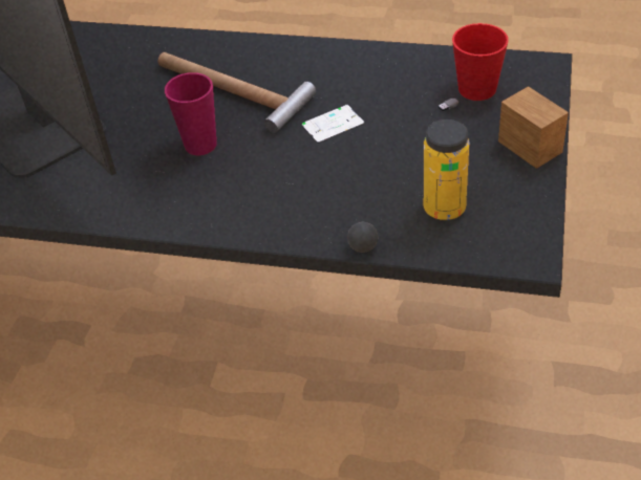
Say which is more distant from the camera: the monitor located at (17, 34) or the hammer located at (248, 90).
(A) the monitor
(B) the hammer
B
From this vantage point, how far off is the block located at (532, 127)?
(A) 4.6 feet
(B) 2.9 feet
A
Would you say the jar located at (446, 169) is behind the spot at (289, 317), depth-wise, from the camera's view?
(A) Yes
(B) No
B
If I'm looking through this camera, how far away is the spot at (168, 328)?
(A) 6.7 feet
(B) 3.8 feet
A
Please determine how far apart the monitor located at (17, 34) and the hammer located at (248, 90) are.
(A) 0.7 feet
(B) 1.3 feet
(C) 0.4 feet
B
